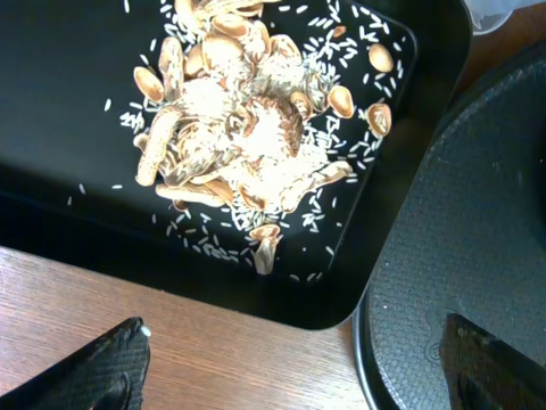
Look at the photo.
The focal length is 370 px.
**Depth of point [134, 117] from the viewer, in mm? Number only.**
210

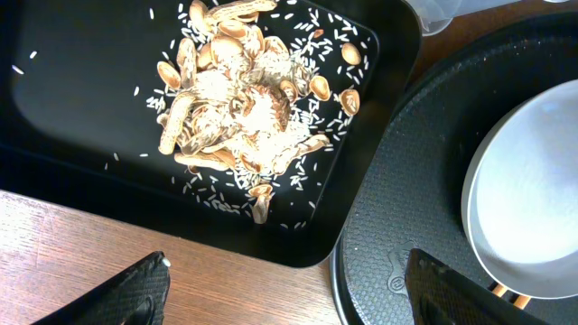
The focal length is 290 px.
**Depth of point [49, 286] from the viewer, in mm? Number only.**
238

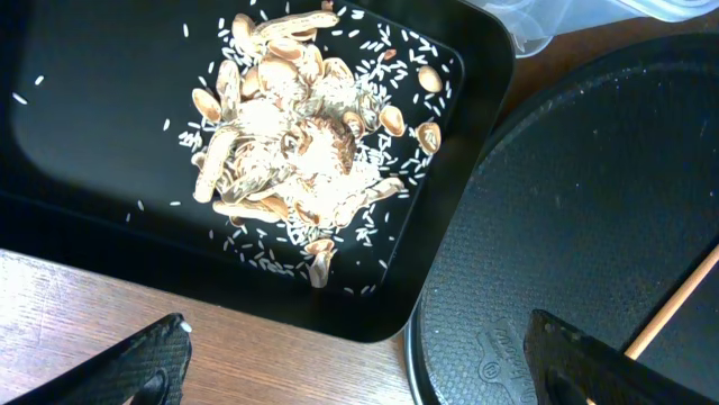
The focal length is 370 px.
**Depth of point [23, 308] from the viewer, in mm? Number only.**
226

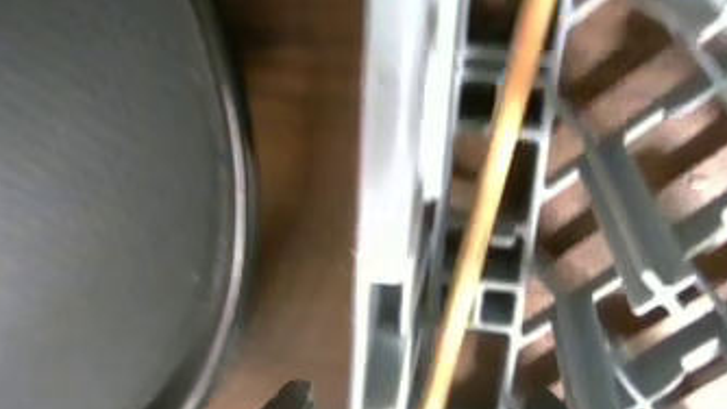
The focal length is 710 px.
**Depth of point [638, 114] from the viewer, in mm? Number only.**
203

